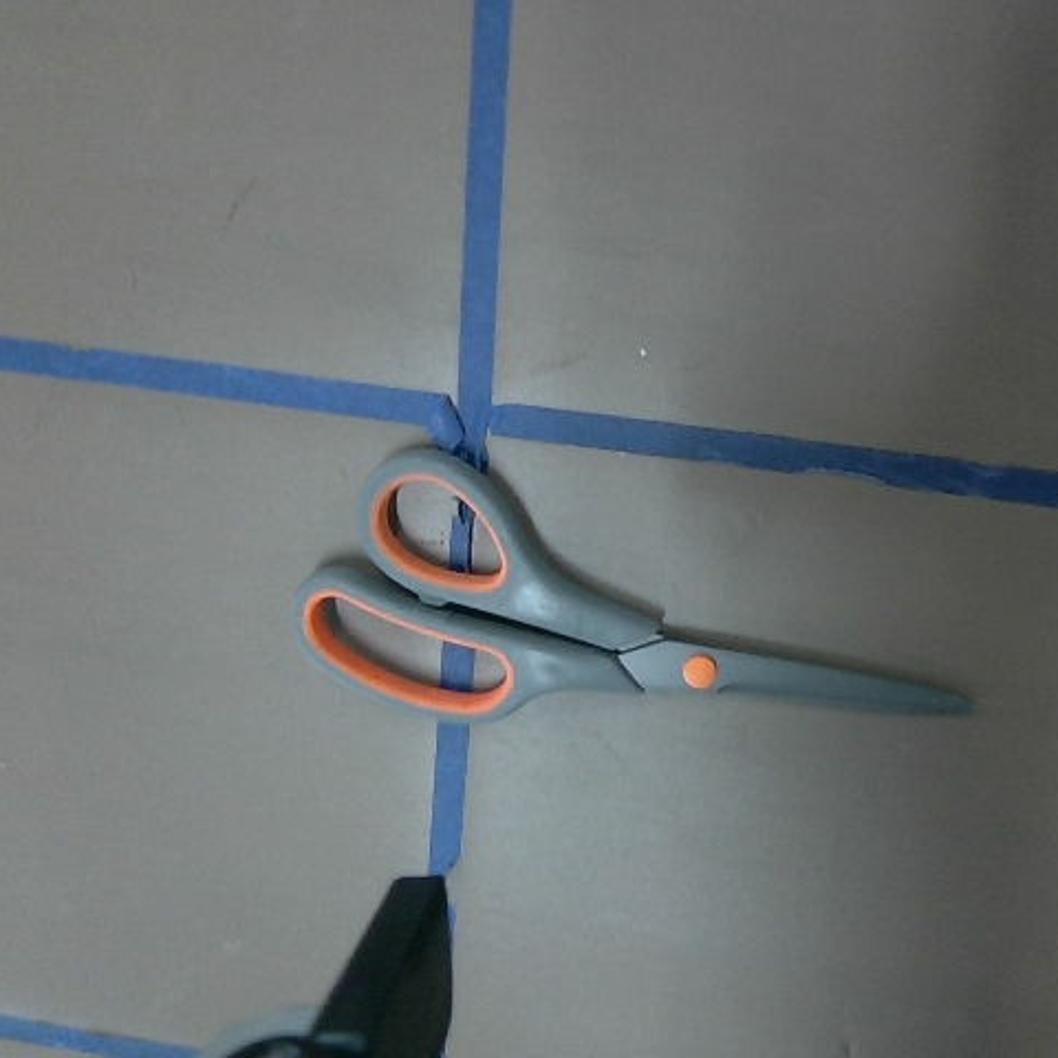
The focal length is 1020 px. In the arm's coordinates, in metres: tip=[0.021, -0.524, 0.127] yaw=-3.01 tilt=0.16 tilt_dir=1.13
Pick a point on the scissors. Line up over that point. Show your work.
Scissors: at (552, 633)
Where the gripper would land: (757, 628)
Gap right in the image ≈ -0.059 m
Gap up in the image ≈ -0.003 m
Image right, in the arm's axes = (cos(yaw), sin(yaw)) = (cos(-3.01), sin(-3.01)) = (-0.991, -0.131)
Image up, in the arm's axes = (-sin(yaw), cos(yaw)) = (0.131, -0.991)
Move = gap right × image right + gap up × image up = -0.059 × (-0.991, -0.131) + (-0.003) × (0.131, -0.991) = (0.058, 0.011) m
Goal = tip + move = (0.021, -0.524) + (0.058, 0.011) = (0.079, -0.513) m
Length of the move = √(0.058² + 0.011²) = 0.059 m
Lined up before moving (within 0.02 m)? 0.059 ≥ 0.02, so no
